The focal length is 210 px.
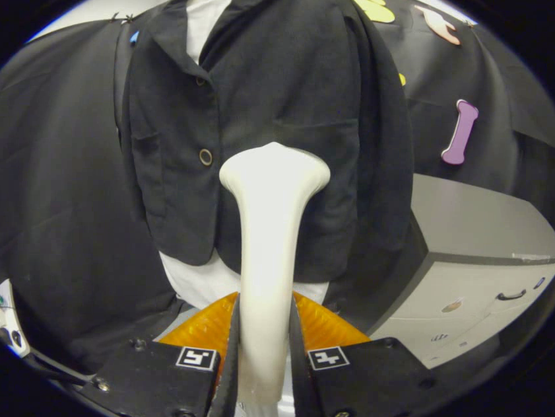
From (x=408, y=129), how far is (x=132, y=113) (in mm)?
413

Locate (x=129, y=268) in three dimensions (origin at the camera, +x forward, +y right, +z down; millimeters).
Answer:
(855, -756, 356)

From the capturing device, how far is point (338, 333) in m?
0.08

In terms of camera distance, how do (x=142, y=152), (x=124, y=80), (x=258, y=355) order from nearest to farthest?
(x=258, y=355) < (x=142, y=152) < (x=124, y=80)

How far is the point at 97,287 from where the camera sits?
680 mm

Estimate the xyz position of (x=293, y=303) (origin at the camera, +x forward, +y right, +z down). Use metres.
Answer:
(0.120, 0.010, 0.067)

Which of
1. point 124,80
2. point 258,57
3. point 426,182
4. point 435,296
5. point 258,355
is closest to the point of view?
point 258,355

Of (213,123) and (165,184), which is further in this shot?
(165,184)

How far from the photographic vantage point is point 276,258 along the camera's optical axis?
12.7 cm

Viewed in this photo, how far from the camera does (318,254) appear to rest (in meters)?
0.25

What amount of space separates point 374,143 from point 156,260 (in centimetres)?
118.6

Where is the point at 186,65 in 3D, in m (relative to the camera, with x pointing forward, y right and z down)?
(0.193, -0.115, -0.215)

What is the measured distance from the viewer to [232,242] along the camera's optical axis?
0.922 ft

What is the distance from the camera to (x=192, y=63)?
0.647 feet

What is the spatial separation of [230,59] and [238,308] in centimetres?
29.3

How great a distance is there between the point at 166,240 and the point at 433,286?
1.387ft

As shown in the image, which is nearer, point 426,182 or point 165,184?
point 165,184

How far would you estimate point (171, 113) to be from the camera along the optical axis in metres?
0.24

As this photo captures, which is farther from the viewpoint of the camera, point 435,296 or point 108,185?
point 108,185

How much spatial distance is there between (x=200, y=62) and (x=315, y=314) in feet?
1.09

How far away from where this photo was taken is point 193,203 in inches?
10.72

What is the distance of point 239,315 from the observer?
11.0cm

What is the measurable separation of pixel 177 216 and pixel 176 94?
204 mm
